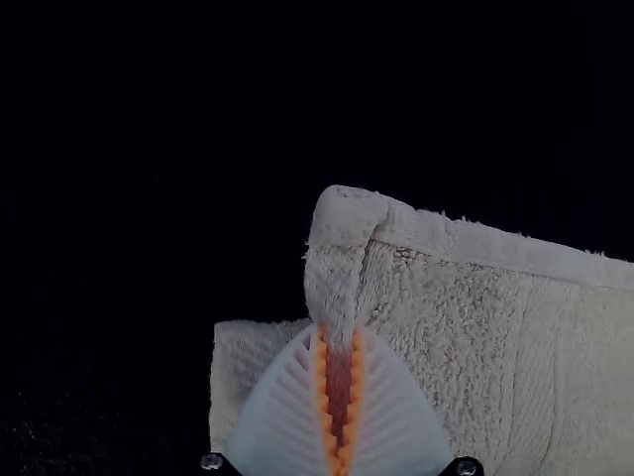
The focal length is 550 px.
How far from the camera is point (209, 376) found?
180 millimetres

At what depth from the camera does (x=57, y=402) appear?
0.165 m

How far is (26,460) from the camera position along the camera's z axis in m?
0.154

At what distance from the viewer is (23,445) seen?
0.510 feet
